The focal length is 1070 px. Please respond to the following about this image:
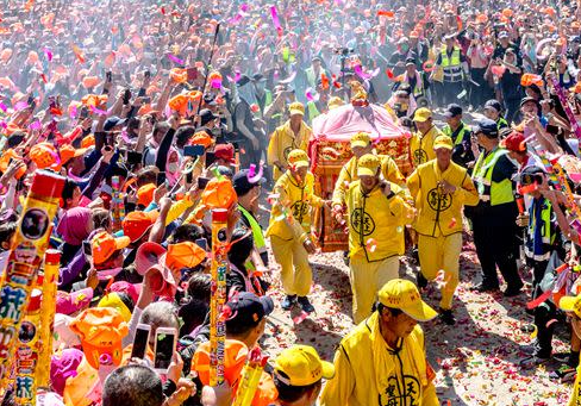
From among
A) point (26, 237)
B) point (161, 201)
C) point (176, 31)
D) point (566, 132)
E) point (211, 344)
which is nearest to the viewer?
point (26, 237)

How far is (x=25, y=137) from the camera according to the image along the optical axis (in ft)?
36.6

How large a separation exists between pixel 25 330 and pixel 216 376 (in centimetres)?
174

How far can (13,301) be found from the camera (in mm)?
2976

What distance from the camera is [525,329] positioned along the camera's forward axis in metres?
10.1

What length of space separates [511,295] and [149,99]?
567cm

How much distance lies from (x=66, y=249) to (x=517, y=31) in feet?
59.5

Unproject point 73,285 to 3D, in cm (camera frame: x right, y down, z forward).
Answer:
(-146, 55, 721)

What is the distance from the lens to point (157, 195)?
8.62 meters

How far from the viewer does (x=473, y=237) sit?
11927 mm

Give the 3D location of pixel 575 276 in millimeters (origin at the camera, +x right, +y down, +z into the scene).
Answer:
(2345, 607, 8757)

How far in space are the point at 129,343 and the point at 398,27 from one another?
822 inches

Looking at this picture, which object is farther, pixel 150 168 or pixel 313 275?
pixel 313 275

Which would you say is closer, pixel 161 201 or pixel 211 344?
pixel 211 344

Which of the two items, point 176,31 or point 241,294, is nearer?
point 241,294

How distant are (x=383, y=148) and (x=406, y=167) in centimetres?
42

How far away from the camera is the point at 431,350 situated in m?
9.73

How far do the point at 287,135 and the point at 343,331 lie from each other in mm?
3500

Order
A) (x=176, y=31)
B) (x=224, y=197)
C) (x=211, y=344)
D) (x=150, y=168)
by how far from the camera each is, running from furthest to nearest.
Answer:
1. (x=176, y=31)
2. (x=150, y=168)
3. (x=224, y=197)
4. (x=211, y=344)

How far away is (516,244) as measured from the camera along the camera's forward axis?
1100 centimetres

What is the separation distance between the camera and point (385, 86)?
21775 millimetres

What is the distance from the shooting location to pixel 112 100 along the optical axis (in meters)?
15.9

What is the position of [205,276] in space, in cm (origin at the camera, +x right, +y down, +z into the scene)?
(-52, 45, 649)
